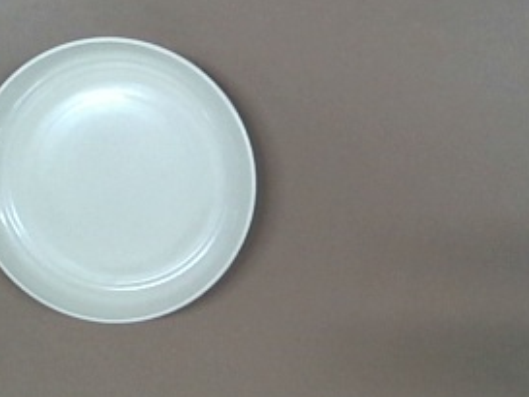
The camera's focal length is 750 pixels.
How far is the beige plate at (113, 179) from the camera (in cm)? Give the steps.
Physical span ≈ 19.9 cm
Edge pixels: (112, 37), (112, 322)
Apparent span = 322 - 37 = 285 px
Distance from the camera = focal length · physical span / apparent span = 750 · 19.9 / 285 = 52.4 cm
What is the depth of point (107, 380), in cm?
56.0
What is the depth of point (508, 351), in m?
0.547
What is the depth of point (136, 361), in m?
0.557
